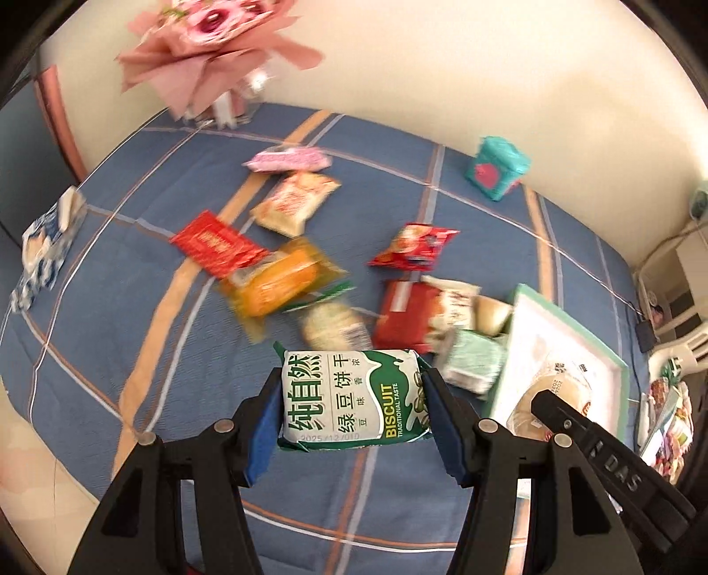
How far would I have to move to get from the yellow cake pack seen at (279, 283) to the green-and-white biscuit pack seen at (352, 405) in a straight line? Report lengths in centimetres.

14.9

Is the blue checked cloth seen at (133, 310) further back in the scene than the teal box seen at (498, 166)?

no

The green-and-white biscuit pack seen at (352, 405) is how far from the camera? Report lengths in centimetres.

9.8

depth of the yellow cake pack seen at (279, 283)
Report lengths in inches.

8.7

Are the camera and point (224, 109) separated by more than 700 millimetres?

no

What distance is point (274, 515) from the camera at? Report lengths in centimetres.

17.1

